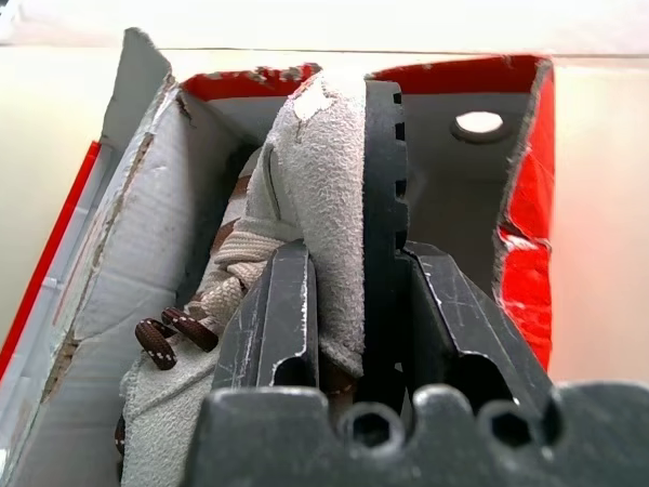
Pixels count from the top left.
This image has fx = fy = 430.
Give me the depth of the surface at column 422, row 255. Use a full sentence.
The distance between the lens and the surface at column 422, row 255 is 82 millimetres.
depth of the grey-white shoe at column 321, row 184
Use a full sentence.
Looking through the camera, the grey-white shoe at column 321, row 184 is about 86 millimetres away.
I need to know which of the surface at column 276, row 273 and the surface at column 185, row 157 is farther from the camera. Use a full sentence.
Seen from the camera, of the surface at column 276, row 273 and the surface at column 185, row 157 the further one is the surface at column 185, row 157.
